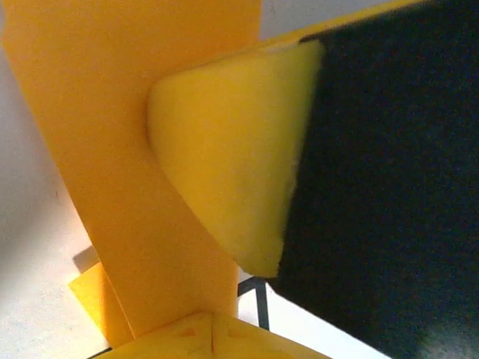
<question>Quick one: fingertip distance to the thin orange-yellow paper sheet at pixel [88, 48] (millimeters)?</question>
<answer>72 millimeters away.</answer>
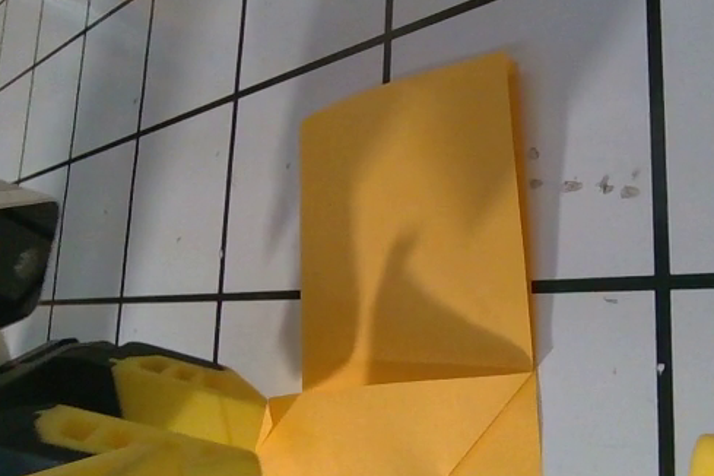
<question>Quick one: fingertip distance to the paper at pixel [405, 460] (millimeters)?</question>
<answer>100 millimeters away.</answer>
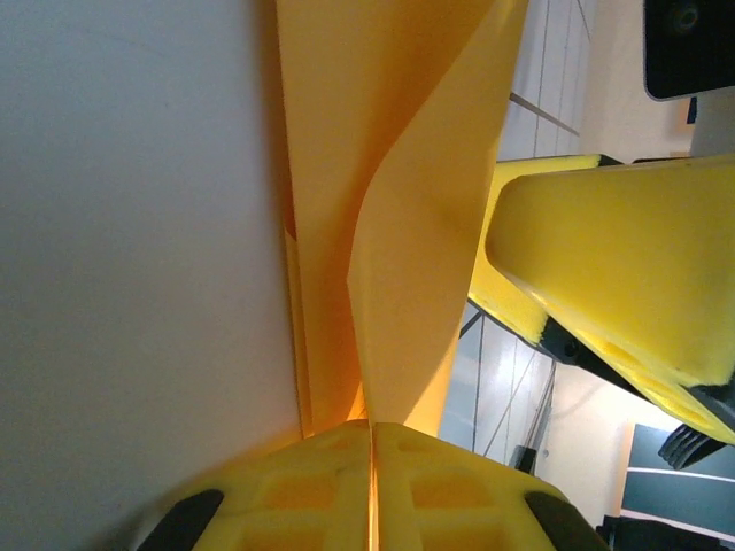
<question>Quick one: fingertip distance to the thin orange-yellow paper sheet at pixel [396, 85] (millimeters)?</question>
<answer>75 millimeters away.</answer>
